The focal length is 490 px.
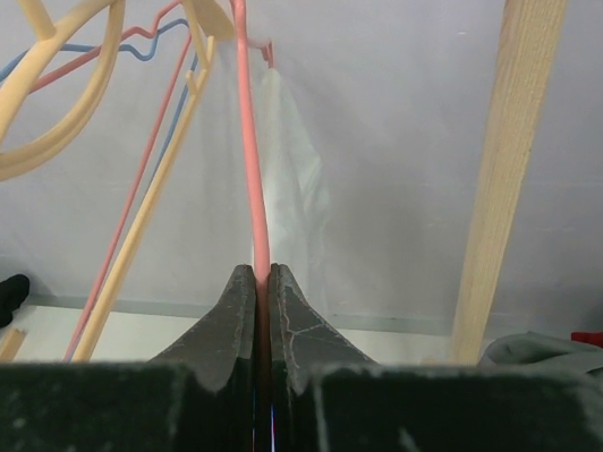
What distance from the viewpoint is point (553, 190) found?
479 millimetres

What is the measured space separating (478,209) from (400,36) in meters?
0.215

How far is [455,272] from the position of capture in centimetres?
58.4

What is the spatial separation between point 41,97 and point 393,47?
0.350m

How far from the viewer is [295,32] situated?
1.298 feet

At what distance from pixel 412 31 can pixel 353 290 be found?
347 millimetres

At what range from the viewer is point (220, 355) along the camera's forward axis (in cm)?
8.0

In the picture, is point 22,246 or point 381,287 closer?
point 381,287

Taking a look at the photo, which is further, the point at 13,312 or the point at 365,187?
the point at 13,312

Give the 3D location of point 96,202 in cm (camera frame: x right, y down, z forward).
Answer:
(-25.2, -2.9, 58.6)

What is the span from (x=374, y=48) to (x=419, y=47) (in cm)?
3.5

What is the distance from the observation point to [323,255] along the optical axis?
0.595 metres

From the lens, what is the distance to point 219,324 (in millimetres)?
95

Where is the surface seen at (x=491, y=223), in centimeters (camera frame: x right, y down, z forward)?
(8.3, -0.1, 22.0)

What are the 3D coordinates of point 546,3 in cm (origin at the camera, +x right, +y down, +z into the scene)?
(7.8, -7.1, 15.9)

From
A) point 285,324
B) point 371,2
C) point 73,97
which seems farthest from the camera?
point 73,97

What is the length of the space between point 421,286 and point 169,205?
32.0cm

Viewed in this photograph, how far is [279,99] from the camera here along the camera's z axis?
42.8 cm

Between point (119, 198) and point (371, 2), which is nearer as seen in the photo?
point (371, 2)

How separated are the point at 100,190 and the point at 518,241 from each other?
476 millimetres

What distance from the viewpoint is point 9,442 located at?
0.030m

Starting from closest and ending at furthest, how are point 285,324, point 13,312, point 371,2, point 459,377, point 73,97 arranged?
1. point 459,377
2. point 285,324
3. point 371,2
4. point 73,97
5. point 13,312

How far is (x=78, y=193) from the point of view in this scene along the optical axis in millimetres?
579
